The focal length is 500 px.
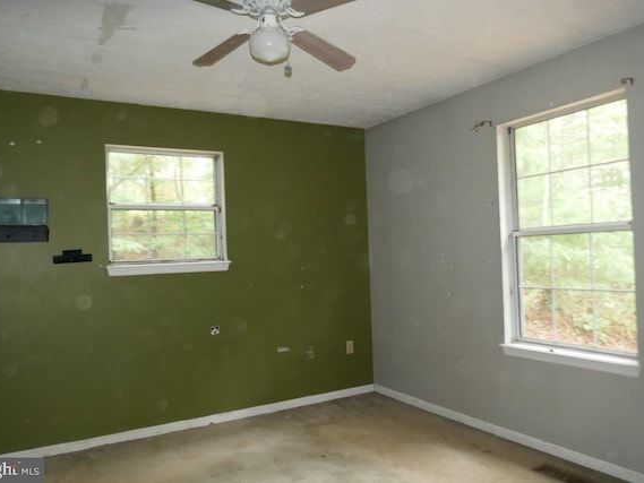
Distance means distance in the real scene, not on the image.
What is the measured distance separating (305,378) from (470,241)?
1.95m

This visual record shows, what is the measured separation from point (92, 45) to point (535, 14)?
241 cm

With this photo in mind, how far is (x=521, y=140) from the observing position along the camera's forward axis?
3.53 metres

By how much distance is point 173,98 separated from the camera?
3.82 metres

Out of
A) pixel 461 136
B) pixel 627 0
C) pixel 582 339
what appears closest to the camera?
pixel 627 0

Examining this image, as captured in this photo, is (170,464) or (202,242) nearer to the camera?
(170,464)

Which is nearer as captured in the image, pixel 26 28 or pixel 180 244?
pixel 26 28

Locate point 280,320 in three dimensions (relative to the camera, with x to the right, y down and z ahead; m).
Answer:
(-0.37, 0.71, 4.46)

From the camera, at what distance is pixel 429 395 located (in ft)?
13.9

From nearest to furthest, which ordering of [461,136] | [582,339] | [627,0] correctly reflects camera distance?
1. [627,0]
2. [582,339]
3. [461,136]

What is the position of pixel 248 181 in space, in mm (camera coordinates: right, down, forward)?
(-641, -523, 4344)

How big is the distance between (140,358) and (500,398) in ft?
8.93

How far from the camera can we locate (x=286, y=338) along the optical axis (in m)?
4.48

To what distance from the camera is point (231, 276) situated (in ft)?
14.0

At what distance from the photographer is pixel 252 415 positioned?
4.27 meters

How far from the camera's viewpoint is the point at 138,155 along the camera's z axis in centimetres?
398

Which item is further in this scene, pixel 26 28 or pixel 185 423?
pixel 185 423

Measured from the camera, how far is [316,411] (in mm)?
4341

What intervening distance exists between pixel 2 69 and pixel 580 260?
380 centimetres

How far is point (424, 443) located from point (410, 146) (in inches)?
95.9

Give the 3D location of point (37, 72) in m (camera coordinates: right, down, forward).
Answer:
(-1.81, -1.07, 3.18)

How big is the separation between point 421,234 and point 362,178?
3.25 feet

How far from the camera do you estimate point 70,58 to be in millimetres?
2968
